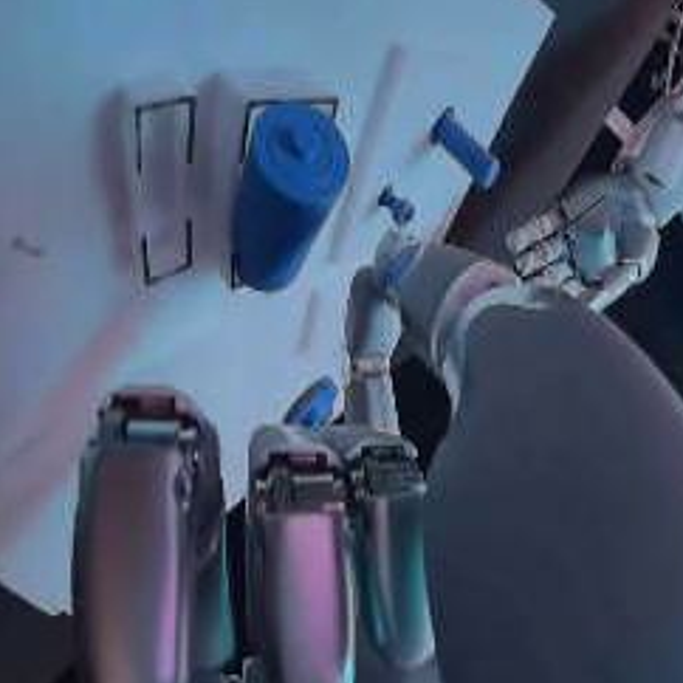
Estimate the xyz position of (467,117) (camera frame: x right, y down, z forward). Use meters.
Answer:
(0.086, -0.134, 0.256)

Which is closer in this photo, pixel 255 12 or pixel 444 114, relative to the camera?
pixel 255 12

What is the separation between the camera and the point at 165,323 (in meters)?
0.175

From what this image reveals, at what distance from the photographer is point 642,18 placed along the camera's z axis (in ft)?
1.176

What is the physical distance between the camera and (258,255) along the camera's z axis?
0.159 meters

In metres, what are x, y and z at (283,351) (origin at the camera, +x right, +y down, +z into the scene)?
(-0.042, 0.005, 0.281)

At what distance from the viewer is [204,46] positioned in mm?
109

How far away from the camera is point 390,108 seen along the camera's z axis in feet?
0.642

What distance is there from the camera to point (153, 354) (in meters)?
0.179

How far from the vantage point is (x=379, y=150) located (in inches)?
8.40

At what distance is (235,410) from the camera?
0.277 meters

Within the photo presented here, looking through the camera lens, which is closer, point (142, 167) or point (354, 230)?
point (142, 167)

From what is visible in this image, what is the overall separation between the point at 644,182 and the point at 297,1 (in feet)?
1.066

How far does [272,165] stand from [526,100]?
0.296m

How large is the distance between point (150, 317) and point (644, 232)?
14.68 inches

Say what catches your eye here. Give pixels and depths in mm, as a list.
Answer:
- cylinder (286, 190): 127 mm

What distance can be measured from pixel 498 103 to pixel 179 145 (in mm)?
253

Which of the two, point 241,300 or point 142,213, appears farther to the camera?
point 241,300
